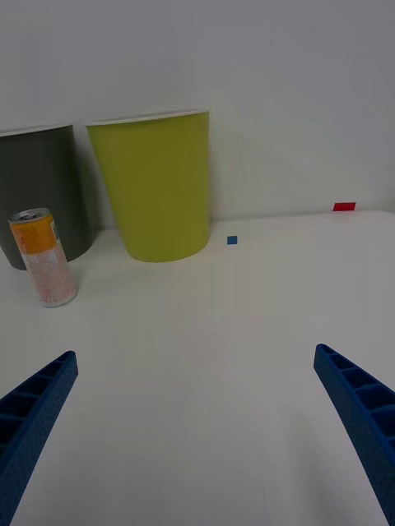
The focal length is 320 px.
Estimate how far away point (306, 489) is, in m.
0.225
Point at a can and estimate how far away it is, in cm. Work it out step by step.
Position in the image: (44, 256)
Opposite edges: (27, 210), (60, 305)
Size in pixels = sqrt((60 - 27)^2 + (305 - 210)^2) = 101 px
Real size ≈ 13.8 cm
Depth = focal length * real size / size in pixels = 320 * 13.8 / 101 = 43.7 cm
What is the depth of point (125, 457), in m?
0.258
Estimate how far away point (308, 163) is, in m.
0.640
